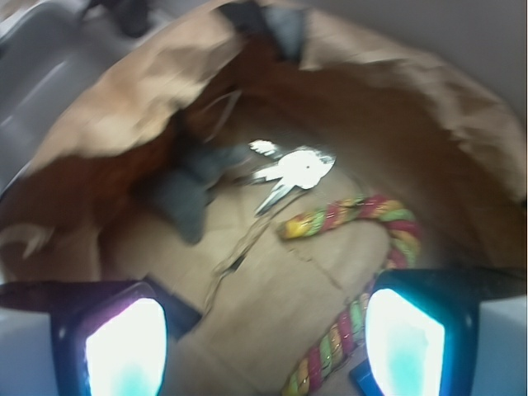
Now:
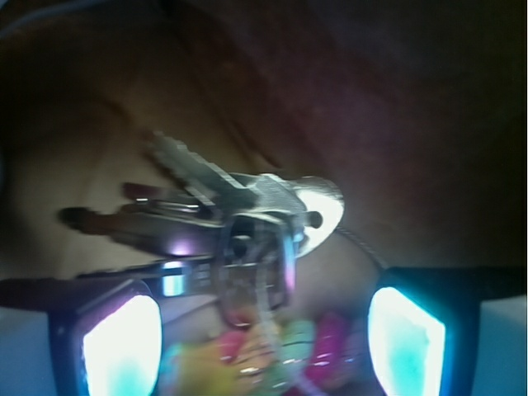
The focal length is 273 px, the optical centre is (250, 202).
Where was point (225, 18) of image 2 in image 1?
[262, 95]
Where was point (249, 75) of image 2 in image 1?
[278, 111]
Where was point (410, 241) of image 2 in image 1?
[364, 157]
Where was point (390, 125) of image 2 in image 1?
[338, 117]
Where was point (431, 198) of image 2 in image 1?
[364, 138]
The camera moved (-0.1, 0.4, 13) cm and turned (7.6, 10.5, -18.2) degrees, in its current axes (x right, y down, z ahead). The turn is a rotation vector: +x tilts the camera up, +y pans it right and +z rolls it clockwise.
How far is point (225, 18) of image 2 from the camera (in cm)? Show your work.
Match in image 1: (262, 95)
Lens distortion: too large to triangulate
Depth by eye ~ 8.0 cm
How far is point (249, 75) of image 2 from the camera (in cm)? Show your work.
Match in image 1: (278, 111)
Lens distortion: small
Without the rotation = (278, 111) rotated by (-7.6, -10.5, 18.2) degrees = (249, 155)
Shift in y = 155 - 75 = 80 px
Pixels from centre = 155 - 202 = -47 px
Depth = (focal length * move down - pixels from centre * move ahead) / shift = (273 * 0.4 - (-47) * 13) / 80 = (109.2 - (-611)) / 80 = 720.2 / 80 = 9.0 cm
